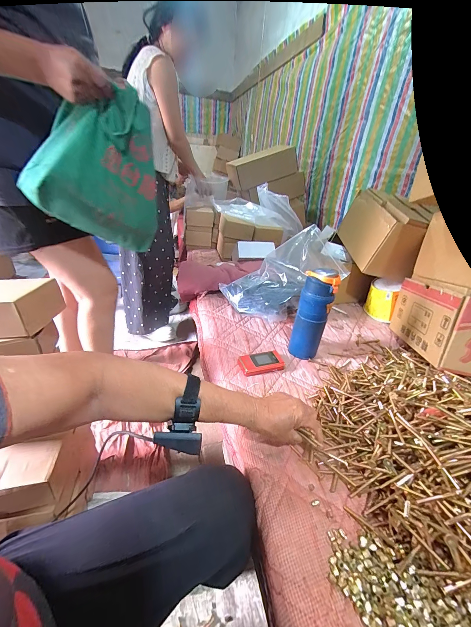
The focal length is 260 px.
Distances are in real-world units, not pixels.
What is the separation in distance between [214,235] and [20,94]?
2.687ft

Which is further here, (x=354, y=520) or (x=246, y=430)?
(x=246, y=430)

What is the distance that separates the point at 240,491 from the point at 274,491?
0.051m

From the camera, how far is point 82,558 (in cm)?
30.7

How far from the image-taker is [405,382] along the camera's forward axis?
1.657ft

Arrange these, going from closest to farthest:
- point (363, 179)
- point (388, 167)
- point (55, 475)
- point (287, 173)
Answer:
point (55, 475), point (388, 167), point (363, 179), point (287, 173)

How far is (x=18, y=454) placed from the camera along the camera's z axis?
51.7 centimetres

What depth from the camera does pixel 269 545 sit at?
0.331 meters

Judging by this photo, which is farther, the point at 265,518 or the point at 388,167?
the point at 388,167

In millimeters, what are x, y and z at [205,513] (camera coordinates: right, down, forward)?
(-40, 263, 335)

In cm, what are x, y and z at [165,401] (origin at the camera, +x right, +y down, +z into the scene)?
(-9.7, 12.2, 35.4)

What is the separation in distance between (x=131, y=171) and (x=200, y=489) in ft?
2.118

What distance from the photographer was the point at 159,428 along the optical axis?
0.979 metres

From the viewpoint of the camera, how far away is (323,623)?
0.271 meters

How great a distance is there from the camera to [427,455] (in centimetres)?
37.7

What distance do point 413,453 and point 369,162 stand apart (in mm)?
1368

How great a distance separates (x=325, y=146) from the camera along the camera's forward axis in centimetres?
161.3

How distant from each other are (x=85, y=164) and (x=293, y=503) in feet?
2.514

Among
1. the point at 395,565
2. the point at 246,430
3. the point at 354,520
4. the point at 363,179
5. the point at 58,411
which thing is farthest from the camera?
the point at 363,179

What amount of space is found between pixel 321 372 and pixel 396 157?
44.07 inches

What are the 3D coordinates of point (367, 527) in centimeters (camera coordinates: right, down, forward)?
(17.7, 28.8, 34.2)

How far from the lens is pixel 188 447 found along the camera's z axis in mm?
372

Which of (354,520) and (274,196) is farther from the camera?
(274,196)
